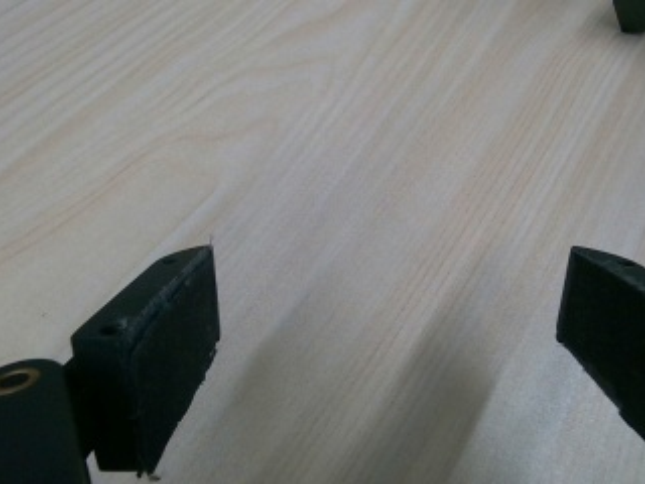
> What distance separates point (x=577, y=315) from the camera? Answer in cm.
Roughly 8.6 cm.
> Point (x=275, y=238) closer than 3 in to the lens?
no
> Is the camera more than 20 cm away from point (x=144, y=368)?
no
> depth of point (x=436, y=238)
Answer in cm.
Depth: 13.7 cm.
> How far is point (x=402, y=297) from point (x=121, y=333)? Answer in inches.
Best guess: 3.3 in.
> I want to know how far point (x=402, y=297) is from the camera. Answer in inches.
Estimated at 5.1 in.
